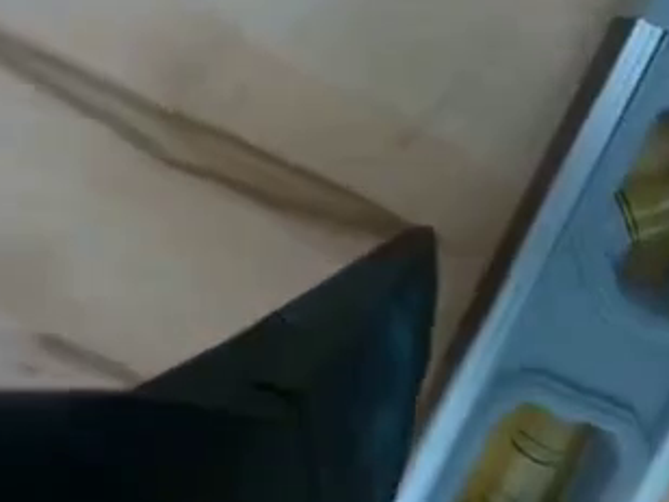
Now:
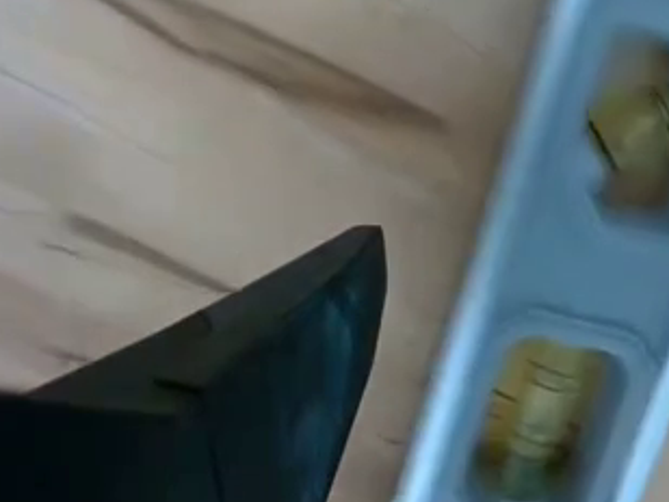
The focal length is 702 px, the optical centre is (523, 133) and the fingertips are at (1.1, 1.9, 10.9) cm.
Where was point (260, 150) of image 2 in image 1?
[246, 266]
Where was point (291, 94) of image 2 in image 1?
[282, 210]
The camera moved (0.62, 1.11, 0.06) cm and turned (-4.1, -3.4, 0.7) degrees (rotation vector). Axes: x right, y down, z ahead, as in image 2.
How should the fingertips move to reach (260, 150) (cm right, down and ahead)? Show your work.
Same point in image 1: (246, 266)
Lens distortion: small
Without the rotation = (246, 266) rotated by (4.1, 3.4, -0.7) degrees = (297, 215)
Disparity in y = 215 - 150 = 65 px
Pixels from centre = 215 - 133 = 82 px
Depth = (focal length · move down - pixels from centre · move ahead) / disparity = (702 · 1.11 - 82 · 0.06) / 65 = (779.22 - 4.92) / 65 = 774.3 / 65 = 11.9 cm
Right of the camera = (x - centre x) · depth / focal length = (260 - 523) · 11.9 / 702 = -4.5 cm
Down from the camera = (y - centre y) · depth / focal length = (150 - 133) · 11.9 / 702 = 0.3 cm
Offset = (right, down, depth) - fingertips = (-4.5, 0.3, 11.9) - (1.1, 1.9, 10.9) = (-5.6, -1.6, 1.0) cm
Between the fingers? no
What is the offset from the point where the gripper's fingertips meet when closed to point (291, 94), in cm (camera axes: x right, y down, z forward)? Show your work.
Same point in image 1: (282, 210)
Lens distortion: small
Without the rotation = (282, 210) rotated by (4.1, 3.4, -0.7) degrees = (329, 161)
Disparity in y = 161 - 94 = 67 px
Pixels from centre = 161 - 133 = 28 px
Depth = (focal length · move down - pixels from centre · move ahead) / disparity = (702 · 1.11 - 28 · 0.06) / 67 = (779.22 - 1.68) / 67 = 777.54 / 67 = 11.6 cm
Right of the camera = (x - centre x) · depth / focal length = (291 - 523) · 11.6 / 702 = -3.8 cm
Down from the camera = (y - centre y) · depth / focal length = (94 - 133) · 11.6 / 702 = -0.6 cm
Offset = (right, down, depth) - fingertips = (-3.8, -0.6, 11.6) - (1.1, 1.9, 10.9) = (-4.9, -2.5, 0.7) cm
Between the fingers? no
